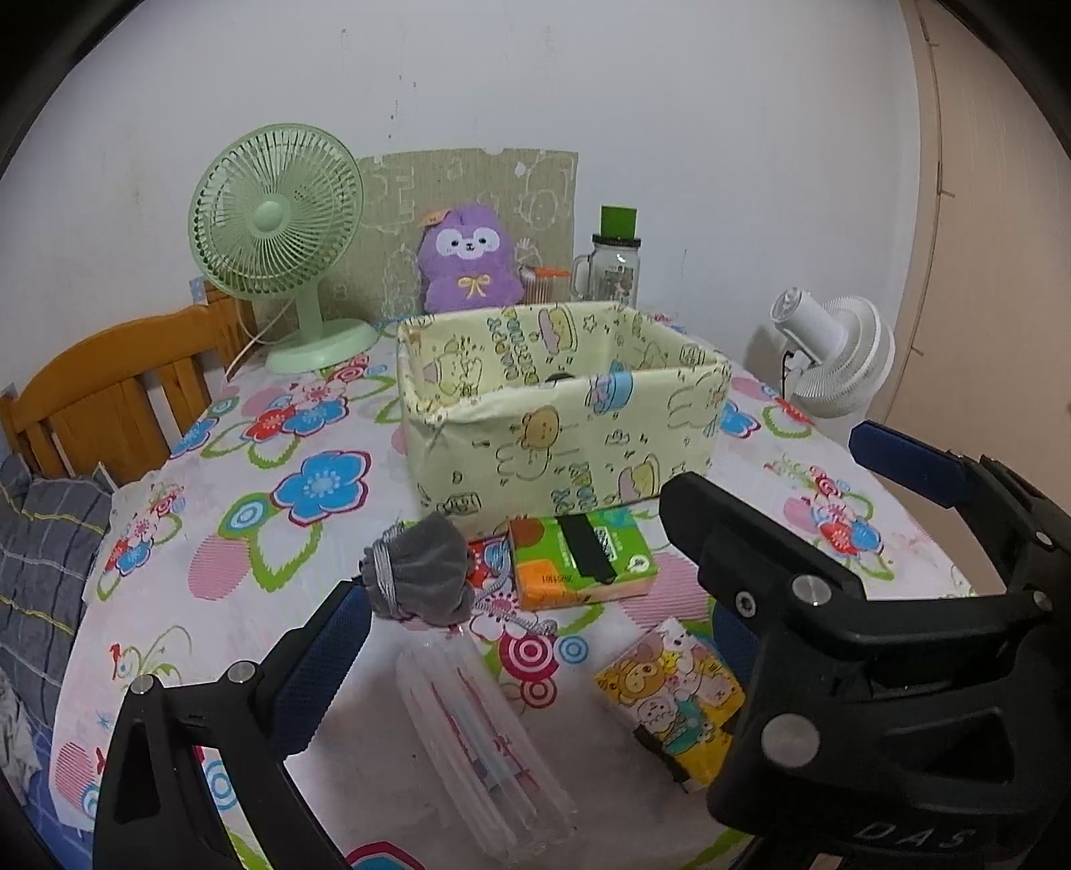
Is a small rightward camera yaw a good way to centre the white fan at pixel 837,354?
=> yes
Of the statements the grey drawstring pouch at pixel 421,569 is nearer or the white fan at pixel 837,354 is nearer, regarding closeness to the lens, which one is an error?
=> the white fan is nearer
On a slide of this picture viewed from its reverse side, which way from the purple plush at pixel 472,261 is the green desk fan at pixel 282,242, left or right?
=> right
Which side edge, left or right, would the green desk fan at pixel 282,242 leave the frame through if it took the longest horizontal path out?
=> right
